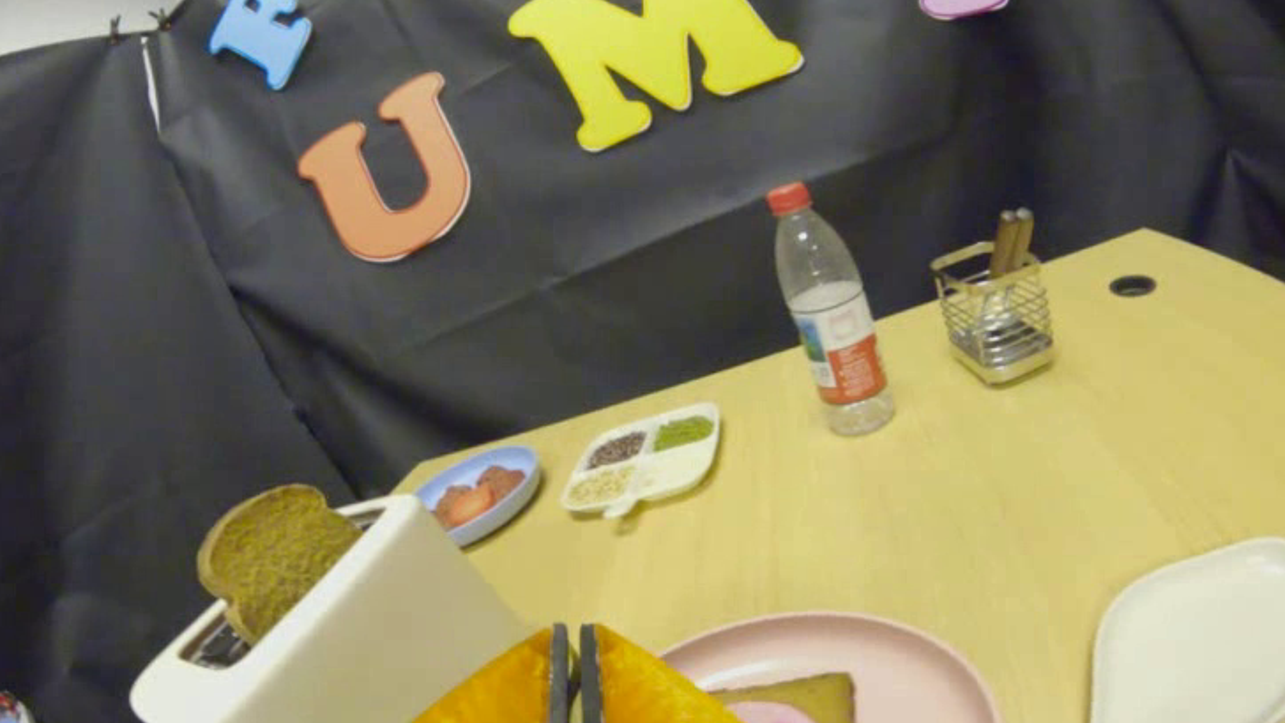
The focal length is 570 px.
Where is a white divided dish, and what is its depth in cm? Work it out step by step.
Position in the image: (644, 455)
Opposite edges: (564, 491), (720, 435)
Apparent size = sqrt((720 - 564)^2 + (491 - 435)^2) = 166 px
Physical size: about 17.1 cm
Depth = focal length * physical size / apparent size = 570 * 17.1 / 166 = 58.7 cm
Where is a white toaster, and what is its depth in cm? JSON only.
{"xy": [334, 654], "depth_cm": 19.4}
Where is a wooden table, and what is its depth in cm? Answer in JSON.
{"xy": [1041, 478], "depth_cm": 29.1}
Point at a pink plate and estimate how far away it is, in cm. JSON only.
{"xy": [918, 707], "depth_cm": 18.9}
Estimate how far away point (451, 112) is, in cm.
79.7
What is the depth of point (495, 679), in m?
0.111
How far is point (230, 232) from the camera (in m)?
0.896
